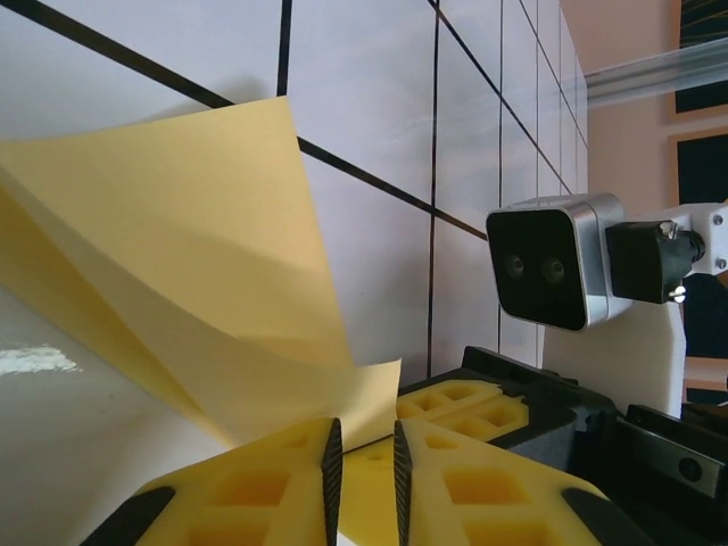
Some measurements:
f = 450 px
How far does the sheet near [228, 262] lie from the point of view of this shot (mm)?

Close to 111 millimeters.

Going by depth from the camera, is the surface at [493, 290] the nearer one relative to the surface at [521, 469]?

No.

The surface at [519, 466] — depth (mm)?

The depth is 70 millimeters.

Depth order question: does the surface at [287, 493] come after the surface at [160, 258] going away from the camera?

No.

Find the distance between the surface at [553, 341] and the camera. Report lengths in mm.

Roughly 174 millimeters.

